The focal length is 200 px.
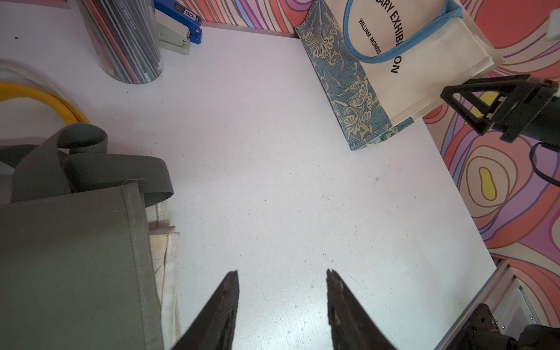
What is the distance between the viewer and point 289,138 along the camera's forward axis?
397 mm

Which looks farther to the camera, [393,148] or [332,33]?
[393,148]

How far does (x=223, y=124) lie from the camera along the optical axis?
0.347 meters

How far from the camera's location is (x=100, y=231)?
0.190 metres

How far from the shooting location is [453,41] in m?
0.291

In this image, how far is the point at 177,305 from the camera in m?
0.241

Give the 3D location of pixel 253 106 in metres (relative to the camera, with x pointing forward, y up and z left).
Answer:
(0.386, 0.120, 0.056)

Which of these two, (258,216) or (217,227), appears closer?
(217,227)

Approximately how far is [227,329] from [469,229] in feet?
2.375

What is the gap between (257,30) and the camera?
1.559 feet

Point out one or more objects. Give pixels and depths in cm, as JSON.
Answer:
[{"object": "flat grey-green fabric bag", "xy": [69, 257], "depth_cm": 18.0}]

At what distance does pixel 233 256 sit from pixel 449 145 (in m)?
0.746

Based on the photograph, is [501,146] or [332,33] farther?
[501,146]

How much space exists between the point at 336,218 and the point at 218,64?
0.365 m

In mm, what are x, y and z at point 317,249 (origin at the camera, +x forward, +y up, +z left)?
(345, -128, -64)

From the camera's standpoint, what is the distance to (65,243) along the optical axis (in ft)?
0.586

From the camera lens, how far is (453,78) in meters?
0.302

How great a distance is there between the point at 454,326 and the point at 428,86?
0.466 meters
